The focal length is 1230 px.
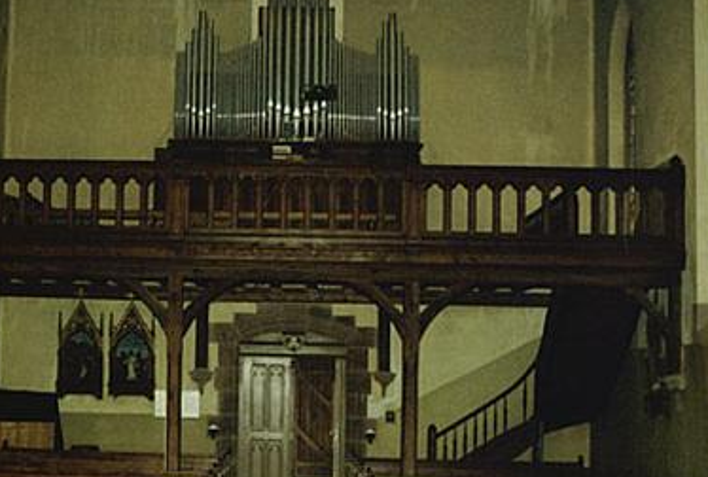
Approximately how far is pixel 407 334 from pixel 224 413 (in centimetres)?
516

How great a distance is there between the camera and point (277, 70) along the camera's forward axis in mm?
16911

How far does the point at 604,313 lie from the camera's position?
1515cm

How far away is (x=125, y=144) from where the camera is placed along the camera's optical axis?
18.4 metres

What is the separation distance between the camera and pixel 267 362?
61.5 feet

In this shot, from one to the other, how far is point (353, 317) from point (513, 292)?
241 centimetres

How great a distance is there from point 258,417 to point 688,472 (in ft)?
24.7

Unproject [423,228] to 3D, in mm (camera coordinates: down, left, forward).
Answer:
(-109, -754, 13592)

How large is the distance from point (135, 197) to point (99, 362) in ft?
8.13

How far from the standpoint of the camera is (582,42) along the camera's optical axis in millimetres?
18767

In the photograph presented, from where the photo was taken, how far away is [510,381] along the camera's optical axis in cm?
1832

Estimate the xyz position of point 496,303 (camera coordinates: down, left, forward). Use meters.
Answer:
(0.93, -2.01, 17.45)

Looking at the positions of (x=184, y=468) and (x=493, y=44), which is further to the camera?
(x=493, y=44)

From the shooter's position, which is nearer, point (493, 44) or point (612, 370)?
point (612, 370)

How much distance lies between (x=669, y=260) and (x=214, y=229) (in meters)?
4.89

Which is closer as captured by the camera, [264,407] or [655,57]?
[655,57]

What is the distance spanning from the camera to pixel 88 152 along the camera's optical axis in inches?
721

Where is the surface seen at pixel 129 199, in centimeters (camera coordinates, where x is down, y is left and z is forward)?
(-57, 330, 1793)

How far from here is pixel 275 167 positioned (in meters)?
13.4

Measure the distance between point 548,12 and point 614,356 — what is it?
19.2 ft

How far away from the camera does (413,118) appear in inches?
663
